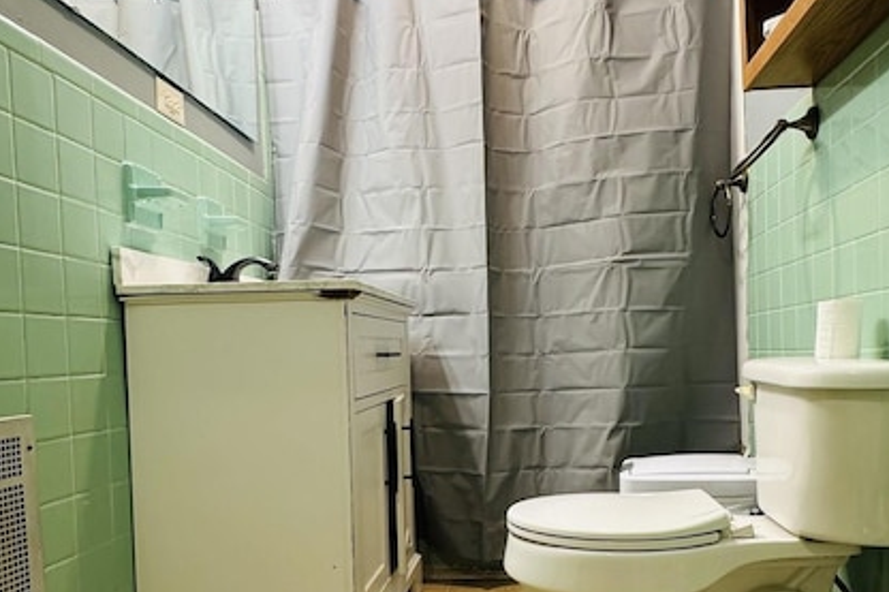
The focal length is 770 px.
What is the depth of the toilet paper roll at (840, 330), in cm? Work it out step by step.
Opposite edges: (837, 299), (837, 361)
Actual size ~ 11.2 cm
Apparent size = 361 - 299 = 62 px
Depth = focal length * actual size / apparent size = 770 * 11.2 / 62 = 139.1 cm
